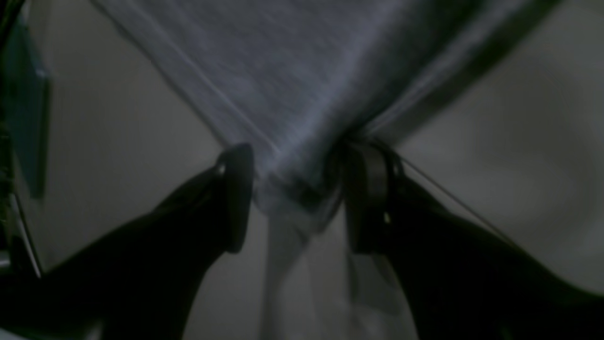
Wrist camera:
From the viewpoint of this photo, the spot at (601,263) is 7 cm away.
